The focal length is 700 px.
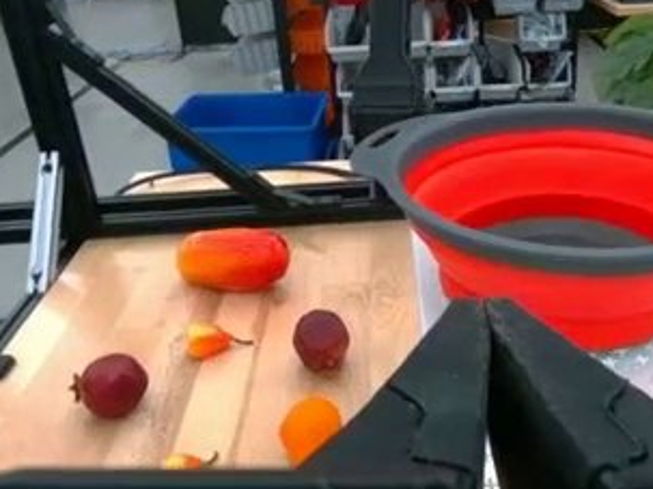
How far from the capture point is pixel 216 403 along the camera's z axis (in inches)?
22.04

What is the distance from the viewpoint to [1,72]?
4822 mm

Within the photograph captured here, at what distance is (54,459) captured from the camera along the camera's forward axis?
1.737 ft

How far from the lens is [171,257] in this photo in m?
0.776

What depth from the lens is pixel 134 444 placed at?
0.532m

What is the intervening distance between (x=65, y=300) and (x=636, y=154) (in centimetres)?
55.5

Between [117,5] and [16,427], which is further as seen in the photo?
[117,5]

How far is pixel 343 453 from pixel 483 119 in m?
0.401

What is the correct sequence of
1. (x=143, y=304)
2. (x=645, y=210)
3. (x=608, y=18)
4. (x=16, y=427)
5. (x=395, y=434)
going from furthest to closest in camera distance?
(x=608, y=18), (x=143, y=304), (x=16, y=427), (x=645, y=210), (x=395, y=434)

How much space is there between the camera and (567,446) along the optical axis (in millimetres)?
60

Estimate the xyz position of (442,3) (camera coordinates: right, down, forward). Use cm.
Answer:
(39.8, -82.2, 230.0)

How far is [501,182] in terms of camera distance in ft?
1.446

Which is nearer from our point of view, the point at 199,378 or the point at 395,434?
the point at 395,434

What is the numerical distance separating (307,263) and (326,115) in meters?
1.964

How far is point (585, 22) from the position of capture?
253.8 centimetres

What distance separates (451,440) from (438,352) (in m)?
0.021

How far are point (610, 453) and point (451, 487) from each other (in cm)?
3.0

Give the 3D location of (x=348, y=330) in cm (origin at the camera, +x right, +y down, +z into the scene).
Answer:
(2.1, 7.6, 62.4)

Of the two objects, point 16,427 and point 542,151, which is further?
point 16,427

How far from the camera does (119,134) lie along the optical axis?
11.479 feet

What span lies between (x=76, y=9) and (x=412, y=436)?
6.331 m

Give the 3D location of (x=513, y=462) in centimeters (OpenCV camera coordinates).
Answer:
(2.2, 2.6, 8.2)

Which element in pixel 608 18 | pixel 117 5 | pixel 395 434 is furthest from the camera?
pixel 117 5
